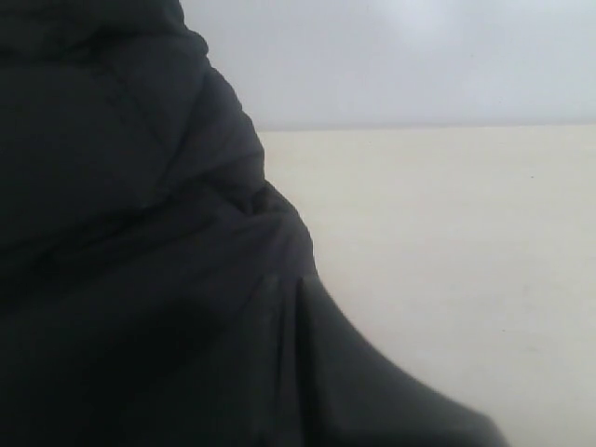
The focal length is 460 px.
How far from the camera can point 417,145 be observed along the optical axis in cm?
63.1

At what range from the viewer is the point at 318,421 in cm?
6.1

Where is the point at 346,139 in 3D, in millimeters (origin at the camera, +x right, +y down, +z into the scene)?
(73, -92, 663)

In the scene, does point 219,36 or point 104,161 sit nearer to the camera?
point 104,161

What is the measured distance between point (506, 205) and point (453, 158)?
116mm

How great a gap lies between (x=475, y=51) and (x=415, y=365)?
437 mm

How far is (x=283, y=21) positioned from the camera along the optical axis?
587 millimetres

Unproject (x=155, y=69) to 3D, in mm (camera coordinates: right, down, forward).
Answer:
(-47, -45, 155)

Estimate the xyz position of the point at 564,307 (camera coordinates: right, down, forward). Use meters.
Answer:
(0.215, 0.084, 0.370)

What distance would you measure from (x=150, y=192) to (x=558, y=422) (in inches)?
11.55

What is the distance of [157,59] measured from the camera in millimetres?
158

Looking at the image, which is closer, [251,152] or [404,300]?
[251,152]

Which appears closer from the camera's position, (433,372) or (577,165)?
(433,372)

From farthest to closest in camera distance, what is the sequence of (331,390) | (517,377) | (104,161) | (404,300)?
(404,300), (517,377), (104,161), (331,390)

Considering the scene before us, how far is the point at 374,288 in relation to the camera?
1.311 feet

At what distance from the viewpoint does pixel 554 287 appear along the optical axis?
15.35 inches

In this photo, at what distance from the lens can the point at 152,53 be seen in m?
0.157

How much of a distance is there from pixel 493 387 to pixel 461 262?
5.21 inches

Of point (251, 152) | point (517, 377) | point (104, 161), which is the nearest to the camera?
point (104, 161)

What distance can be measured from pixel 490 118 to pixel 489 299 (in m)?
0.361

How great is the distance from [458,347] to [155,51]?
0.972 feet

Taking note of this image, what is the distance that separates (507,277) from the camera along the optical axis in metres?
0.404

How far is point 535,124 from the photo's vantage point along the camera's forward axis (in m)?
0.667
